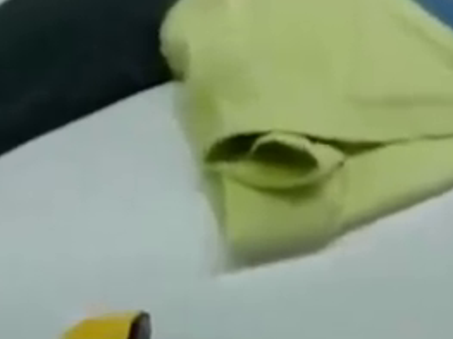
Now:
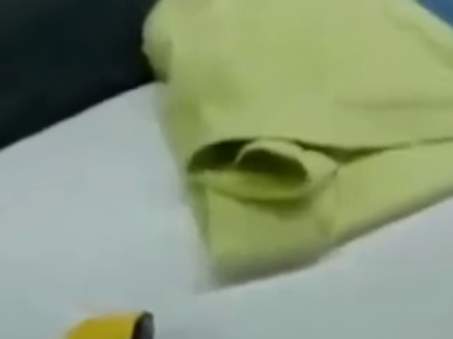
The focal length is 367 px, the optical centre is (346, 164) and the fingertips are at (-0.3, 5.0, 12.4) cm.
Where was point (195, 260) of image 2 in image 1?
[211, 245]
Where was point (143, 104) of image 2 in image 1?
[162, 101]
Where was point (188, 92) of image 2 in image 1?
[204, 89]
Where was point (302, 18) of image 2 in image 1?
[310, 21]
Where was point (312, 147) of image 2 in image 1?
[321, 140]
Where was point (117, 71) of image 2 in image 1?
[136, 71]
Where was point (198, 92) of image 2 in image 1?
[214, 89]
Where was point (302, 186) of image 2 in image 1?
[312, 175]
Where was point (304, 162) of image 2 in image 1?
[314, 153]
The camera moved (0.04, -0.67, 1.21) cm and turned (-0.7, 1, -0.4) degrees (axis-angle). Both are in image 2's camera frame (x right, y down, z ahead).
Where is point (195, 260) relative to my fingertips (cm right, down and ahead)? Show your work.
In image 1: (211, 245)
Lens distortion: too large to triangulate
Depth by eye ≈ 14.4 cm
Right of the camera ≈ -6.5 cm
Down from the camera ≈ 4.1 cm
From the fingertips = (right, down, depth) - fingertips = (-6.5, 4.1, 14.4) - (-0.3, 5.0, 12.4) = (-6.2, -0.9, 2.0) cm
Between the fingers? no
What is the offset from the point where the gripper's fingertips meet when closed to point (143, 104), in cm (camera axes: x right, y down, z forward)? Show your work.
In image 1: (162, 101)
Lens distortion: too large to triangulate
Depth by eye ≈ 16.4 cm
Right of the camera ≈ -10.3 cm
Down from the camera ≈ -3.1 cm
From the fingertips = (right, down, depth) - fingertips = (-10.3, -3.1, 16.4) - (-0.3, 5.0, 12.4) = (-10.0, -8.1, 4.0) cm
Between the fingers? no
